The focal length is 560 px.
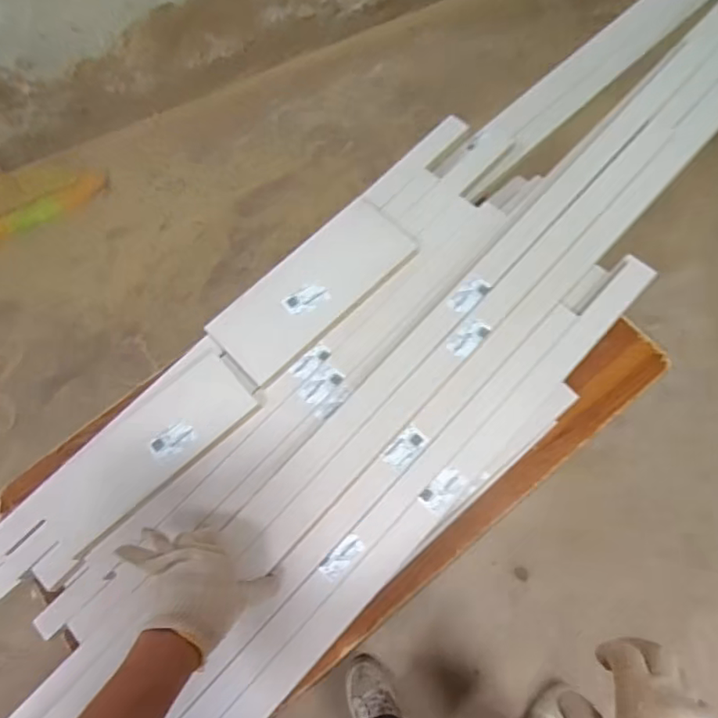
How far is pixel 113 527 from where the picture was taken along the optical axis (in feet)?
2.34

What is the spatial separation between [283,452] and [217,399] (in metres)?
0.11

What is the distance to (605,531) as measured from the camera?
1331mm

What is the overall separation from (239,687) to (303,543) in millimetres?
174

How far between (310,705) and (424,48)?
1997mm

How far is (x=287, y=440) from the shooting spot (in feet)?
2.37

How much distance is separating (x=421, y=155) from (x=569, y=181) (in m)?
0.22

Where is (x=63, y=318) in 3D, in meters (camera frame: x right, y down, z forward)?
(-0.889, -0.114, 1.737)

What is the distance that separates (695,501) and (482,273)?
102.3 centimetres

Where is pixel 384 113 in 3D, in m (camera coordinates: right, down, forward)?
(0.088, -0.796, 1.876)

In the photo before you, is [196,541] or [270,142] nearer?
[196,541]

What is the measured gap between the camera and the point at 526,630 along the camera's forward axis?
4.213ft

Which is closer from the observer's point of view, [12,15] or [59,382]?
[12,15]

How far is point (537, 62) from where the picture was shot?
6.289 ft

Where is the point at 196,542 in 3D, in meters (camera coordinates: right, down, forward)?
(-0.187, 0.214, 0.639)

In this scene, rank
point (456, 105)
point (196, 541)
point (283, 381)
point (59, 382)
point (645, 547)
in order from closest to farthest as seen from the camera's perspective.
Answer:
point (196, 541)
point (283, 381)
point (645, 547)
point (59, 382)
point (456, 105)

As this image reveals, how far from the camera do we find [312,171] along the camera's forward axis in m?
1.80

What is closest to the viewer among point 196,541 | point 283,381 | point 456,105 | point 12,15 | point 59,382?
point 196,541

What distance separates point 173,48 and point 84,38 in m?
0.23

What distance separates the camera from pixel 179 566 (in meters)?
0.59

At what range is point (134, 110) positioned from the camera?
5.915ft

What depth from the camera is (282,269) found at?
30.82 inches

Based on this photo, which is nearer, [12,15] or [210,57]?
[12,15]
